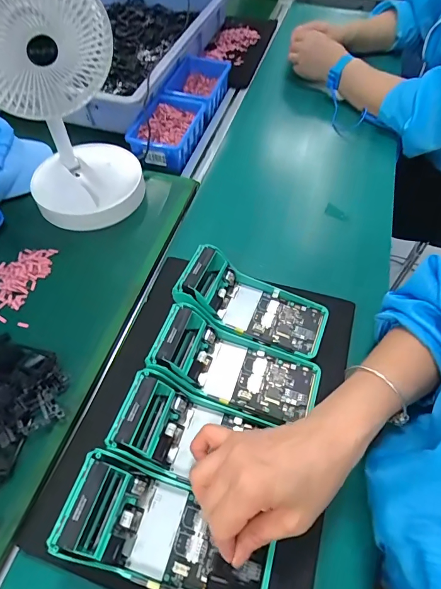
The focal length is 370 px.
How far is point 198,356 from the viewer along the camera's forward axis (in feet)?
1.286

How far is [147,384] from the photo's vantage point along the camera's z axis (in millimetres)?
333

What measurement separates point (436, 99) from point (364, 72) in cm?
13.4

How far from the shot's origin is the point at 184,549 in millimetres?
312

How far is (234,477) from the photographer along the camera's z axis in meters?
0.276

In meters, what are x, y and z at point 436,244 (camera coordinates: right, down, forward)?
(0.549, -0.127, 0.946)

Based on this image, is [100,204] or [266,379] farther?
[100,204]

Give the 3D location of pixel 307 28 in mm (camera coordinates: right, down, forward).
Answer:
(162, -495, 693)

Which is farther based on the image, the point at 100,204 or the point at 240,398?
the point at 100,204

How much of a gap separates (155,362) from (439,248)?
884mm

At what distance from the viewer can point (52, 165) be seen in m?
0.546

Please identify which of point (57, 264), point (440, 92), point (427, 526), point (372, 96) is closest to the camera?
point (427, 526)

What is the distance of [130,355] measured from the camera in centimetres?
43.5

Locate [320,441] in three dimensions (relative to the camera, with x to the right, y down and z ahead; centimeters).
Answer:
(7.7, 11.3, 28.7)

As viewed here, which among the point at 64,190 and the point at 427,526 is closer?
the point at 427,526

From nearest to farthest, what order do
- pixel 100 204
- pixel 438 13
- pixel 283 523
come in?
pixel 283 523 < pixel 100 204 < pixel 438 13

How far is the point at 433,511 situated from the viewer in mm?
227

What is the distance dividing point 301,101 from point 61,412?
74.6cm

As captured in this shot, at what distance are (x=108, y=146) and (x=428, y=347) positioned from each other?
1.669ft

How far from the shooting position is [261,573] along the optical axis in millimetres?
302

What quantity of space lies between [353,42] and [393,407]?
0.864 metres

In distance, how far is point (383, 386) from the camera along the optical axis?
0.327 m

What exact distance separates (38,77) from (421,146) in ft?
2.005
